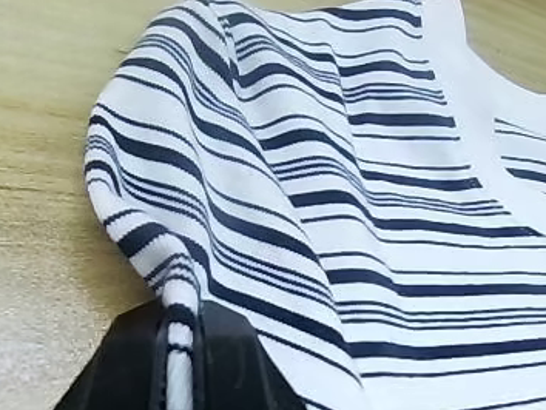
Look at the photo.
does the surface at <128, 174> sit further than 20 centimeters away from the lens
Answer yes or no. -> No
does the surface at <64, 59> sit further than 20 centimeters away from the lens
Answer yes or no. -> No
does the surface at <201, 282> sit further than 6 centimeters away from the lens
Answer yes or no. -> Yes
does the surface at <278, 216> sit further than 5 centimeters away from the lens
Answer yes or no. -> Yes
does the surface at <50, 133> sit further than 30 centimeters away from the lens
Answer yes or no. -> No
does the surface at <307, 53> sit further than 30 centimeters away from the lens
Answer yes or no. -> No
